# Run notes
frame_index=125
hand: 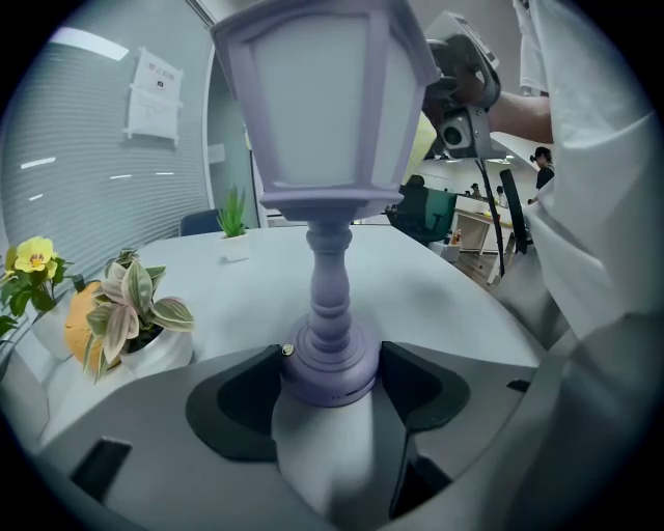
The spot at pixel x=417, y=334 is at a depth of 0.127 m.
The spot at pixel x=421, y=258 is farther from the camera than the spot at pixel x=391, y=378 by 0.207 m.
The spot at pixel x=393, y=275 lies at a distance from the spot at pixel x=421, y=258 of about 0.104 m.
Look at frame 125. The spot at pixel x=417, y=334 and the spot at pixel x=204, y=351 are 0.191 m apart.
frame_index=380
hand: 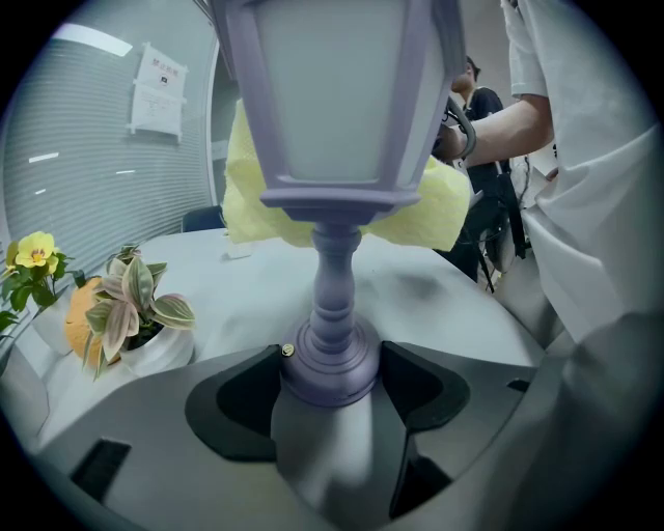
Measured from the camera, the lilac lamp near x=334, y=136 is 0.033 m away.
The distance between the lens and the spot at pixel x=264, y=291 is 0.182 m.
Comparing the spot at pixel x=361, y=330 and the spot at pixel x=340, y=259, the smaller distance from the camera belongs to the spot at pixel x=340, y=259.
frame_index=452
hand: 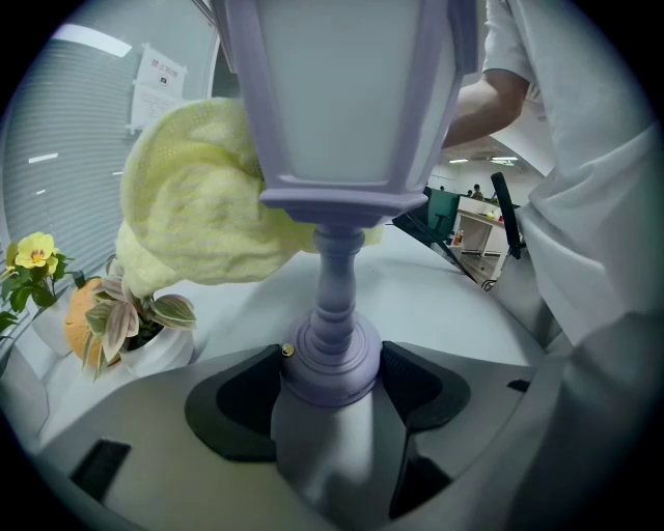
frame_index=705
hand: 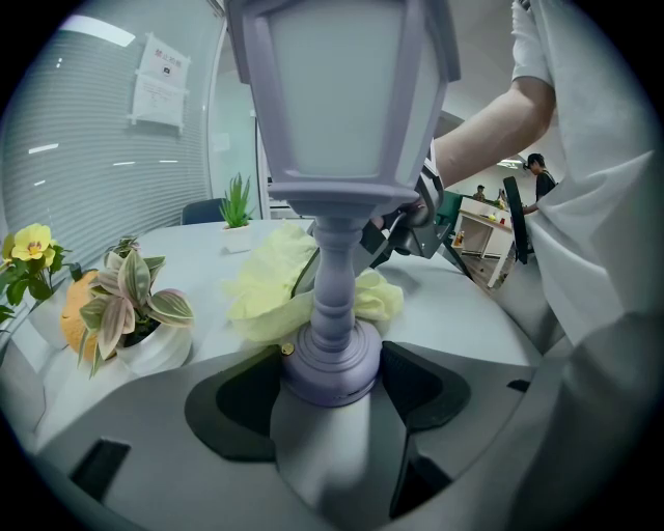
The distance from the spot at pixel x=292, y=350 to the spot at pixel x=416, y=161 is 0.113 m.
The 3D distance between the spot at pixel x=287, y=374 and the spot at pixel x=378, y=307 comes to 0.081 m.
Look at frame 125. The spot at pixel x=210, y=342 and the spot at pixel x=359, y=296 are 0.162 m apart.
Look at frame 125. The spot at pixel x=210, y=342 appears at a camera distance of 0.112 m.
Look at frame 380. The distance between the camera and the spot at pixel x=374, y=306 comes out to 0.163 m.
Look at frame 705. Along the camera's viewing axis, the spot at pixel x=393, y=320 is 0.143 m out.
